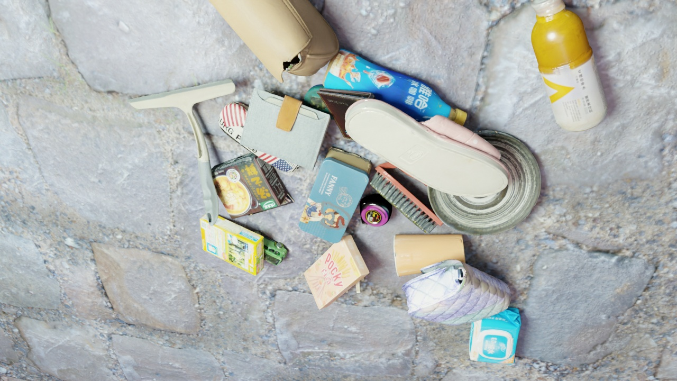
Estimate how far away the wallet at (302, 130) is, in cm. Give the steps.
Edges: (246, 114), (323, 141)
Real size ~ 13.0 cm
Size in pixels = sqrt((323 - 246)**2 + (141 - 114)**2) = 82 px
Focal length ~ 490 px
Distance from the camera = focal length * real size / size in pixels = 490 * 13.0 / 82 = 77.7 cm
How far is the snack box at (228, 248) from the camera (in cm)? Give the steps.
Edges: (200, 227), (264, 258)
Real size ~ 14.2 cm
Size in pixels = sqrt((264 - 200)**2 + (258 - 227)**2) = 71 px
Distance from the camera = focal length * real size / size in pixels = 490 * 14.2 / 71 = 98.0 cm
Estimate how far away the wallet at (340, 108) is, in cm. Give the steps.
Edges: (319, 96), (374, 96)
Real size ~ 8.5 cm
Size in pixels = 374 - 319 = 55 px
Distance from the camera = focal length * real size / size in pixels = 490 * 8.5 / 55 = 75.7 cm
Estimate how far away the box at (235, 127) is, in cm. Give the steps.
Edges: (229, 103), (287, 172)
Real size ~ 15.7 cm
Size in pixels = sqrt((287 - 229)**2 + (172 - 103)**2) = 90 px
Distance from the camera = focal length * real size / size in pixels = 490 * 15.7 / 90 = 85.5 cm
